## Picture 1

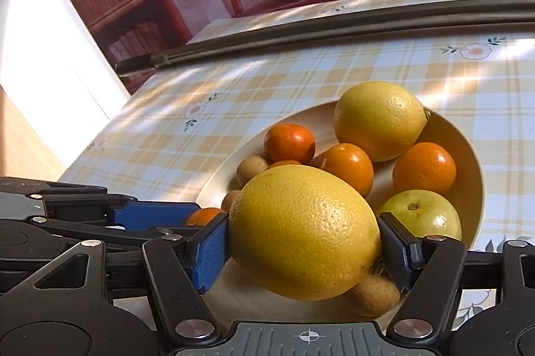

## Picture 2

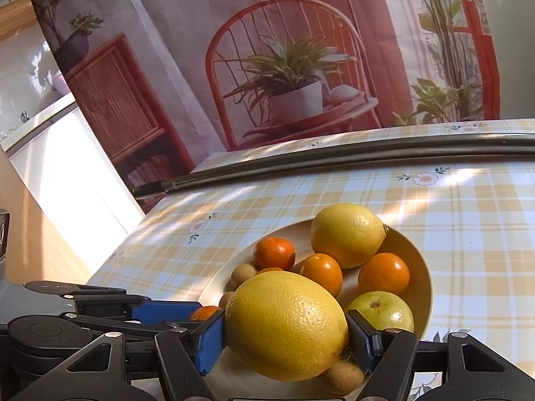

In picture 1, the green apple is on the right.
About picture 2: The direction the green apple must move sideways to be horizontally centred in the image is left.
